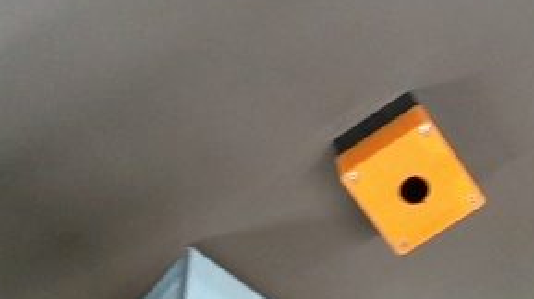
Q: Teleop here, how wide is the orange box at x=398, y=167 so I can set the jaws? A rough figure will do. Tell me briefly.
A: The width across the orange box at x=398, y=167 works out to 7 centimeters.
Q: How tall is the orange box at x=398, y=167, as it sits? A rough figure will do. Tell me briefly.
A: The orange box at x=398, y=167 stands 6 centimeters high.
